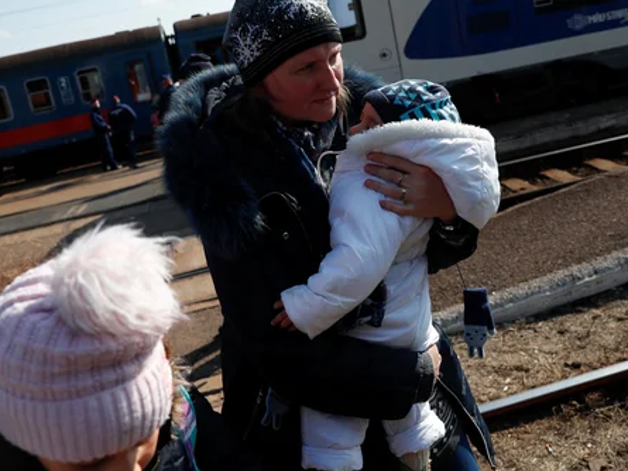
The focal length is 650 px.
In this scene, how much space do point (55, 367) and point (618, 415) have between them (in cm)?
289

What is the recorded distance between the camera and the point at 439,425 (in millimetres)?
1633

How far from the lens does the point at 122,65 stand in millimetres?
17588

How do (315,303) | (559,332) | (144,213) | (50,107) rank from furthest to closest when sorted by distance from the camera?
(50,107)
(144,213)
(559,332)
(315,303)

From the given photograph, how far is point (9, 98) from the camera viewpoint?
17.2m

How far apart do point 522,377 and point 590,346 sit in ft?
1.54

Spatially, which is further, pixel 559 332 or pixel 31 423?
pixel 559 332

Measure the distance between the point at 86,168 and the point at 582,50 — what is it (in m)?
13.2

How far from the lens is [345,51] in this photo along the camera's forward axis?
10414 millimetres

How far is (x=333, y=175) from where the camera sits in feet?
5.20

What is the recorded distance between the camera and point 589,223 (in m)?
5.19

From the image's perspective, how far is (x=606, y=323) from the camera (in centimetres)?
394

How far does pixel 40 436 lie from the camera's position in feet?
3.50

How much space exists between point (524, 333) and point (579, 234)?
1337 millimetres

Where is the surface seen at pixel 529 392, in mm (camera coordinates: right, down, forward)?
(1081, 786, 3293)

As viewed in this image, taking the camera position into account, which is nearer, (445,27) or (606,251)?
(606,251)

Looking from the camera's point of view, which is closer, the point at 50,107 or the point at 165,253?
the point at 165,253

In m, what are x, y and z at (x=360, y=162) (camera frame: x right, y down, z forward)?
(0.11, -0.17, 1.56)

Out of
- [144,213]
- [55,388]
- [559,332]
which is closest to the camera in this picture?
[55,388]

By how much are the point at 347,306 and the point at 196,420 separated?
0.46m

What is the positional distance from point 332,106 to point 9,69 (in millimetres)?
18047

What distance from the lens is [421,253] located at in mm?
1618

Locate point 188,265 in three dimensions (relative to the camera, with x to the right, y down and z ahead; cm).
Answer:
(-136, 33, 708)
